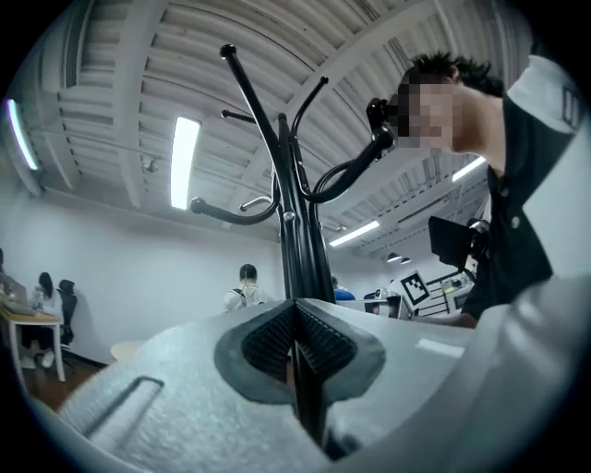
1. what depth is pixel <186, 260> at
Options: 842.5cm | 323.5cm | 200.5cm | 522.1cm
200.5cm
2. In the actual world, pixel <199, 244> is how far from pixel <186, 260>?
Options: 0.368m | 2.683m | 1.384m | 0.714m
0.368m
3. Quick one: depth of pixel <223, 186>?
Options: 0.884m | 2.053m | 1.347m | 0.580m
2.053m
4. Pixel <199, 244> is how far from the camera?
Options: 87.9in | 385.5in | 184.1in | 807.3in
87.9in
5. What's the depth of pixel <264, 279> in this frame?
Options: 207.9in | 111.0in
111.0in
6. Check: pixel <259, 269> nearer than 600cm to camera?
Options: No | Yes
Yes
